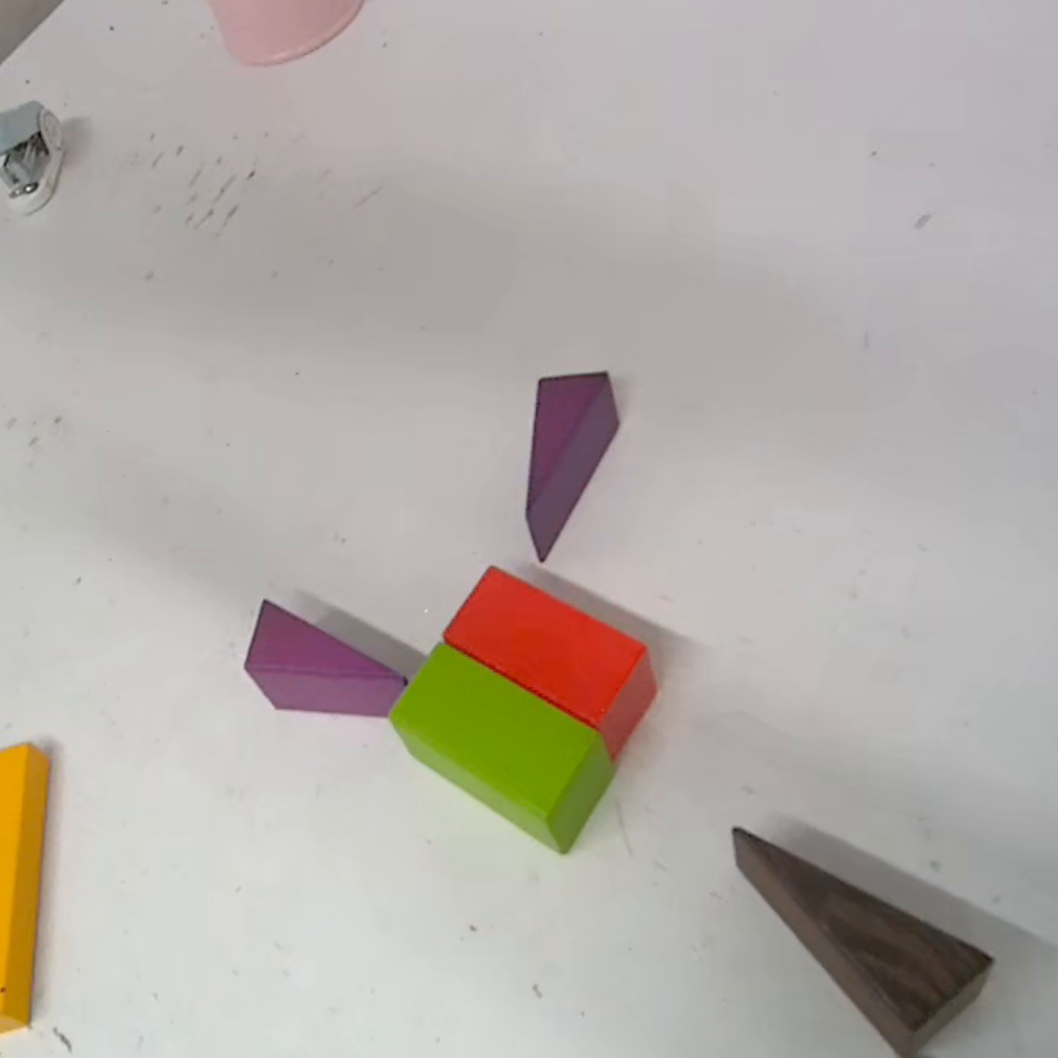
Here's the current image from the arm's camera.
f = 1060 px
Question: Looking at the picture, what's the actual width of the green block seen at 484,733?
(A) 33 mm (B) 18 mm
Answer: A

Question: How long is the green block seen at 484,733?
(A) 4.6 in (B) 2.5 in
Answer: B

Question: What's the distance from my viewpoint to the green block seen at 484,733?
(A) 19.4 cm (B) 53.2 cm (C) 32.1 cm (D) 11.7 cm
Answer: C

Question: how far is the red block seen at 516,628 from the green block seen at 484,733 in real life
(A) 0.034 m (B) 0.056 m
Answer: A

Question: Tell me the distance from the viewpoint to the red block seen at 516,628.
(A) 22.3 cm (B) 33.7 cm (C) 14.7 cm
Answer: B

